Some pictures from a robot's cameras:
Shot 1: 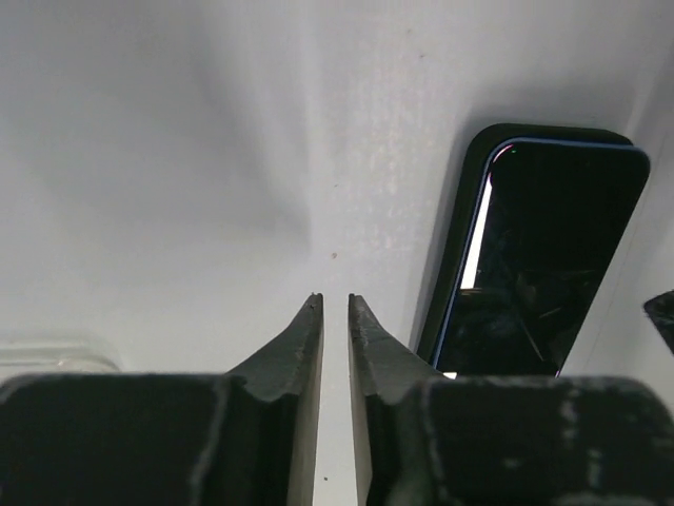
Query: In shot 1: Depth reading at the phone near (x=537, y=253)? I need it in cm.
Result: 18.3 centimeters
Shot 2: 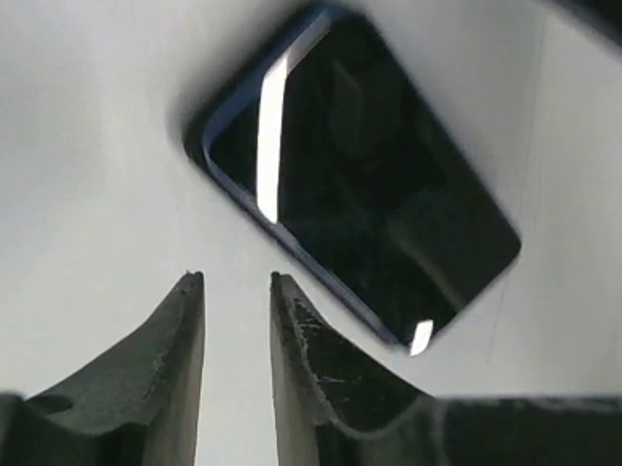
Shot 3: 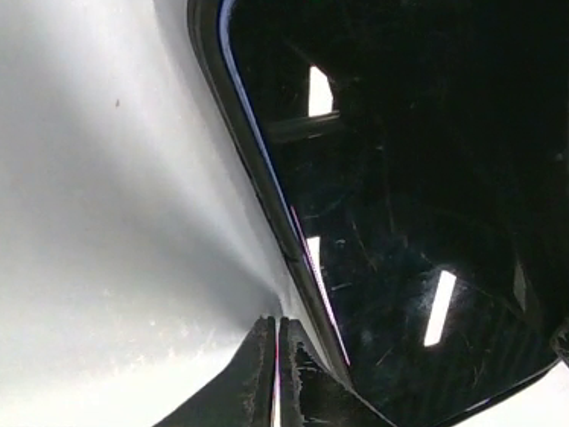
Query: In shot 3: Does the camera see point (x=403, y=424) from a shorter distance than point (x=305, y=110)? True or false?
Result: false
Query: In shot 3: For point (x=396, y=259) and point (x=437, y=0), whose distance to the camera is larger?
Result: point (x=396, y=259)
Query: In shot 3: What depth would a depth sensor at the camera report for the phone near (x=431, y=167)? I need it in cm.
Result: 13.4 centimeters
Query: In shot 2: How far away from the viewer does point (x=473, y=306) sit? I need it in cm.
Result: 31.2 centimeters
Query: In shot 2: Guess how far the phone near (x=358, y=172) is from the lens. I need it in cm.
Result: 23.0 centimeters
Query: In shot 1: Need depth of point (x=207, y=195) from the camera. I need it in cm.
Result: 15.9 centimeters
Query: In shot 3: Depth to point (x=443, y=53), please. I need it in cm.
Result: 12.1 centimeters
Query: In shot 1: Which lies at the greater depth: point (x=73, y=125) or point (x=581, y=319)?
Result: point (x=581, y=319)
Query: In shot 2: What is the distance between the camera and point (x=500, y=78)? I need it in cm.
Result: 26.2 centimeters
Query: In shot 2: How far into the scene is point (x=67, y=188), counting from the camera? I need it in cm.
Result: 19.1 centimeters
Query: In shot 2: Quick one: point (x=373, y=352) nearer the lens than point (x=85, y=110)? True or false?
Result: false
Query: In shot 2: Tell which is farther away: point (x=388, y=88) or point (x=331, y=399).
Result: point (x=388, y=88)
